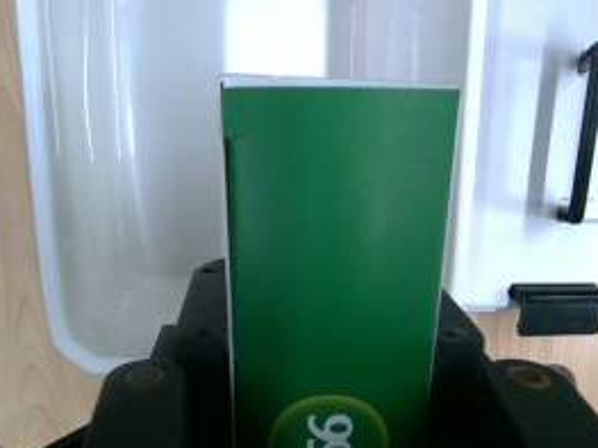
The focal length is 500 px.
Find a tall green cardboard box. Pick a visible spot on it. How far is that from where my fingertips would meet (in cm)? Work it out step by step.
Where the fingertips would meet: pixel (306, 301), depth ≈ 11.2 cm
Tall green cardboard box: pixel (337, 148), depth ≈ 6.2 cm
Forward = object depth - fingertip depth = 6.2 - 11.2 = -5.0 cm
Right of the fingertips ≈ 0.0 cm
Down from the fingertips ≈ -2.2 cm
Distance = √(forward² + right² + down²) = √((-5.0)² + 0.0² + (-2.2)²) = 5.5 cm
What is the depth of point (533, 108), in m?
0.31
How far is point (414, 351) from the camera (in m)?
0.07
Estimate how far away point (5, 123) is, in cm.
29.3
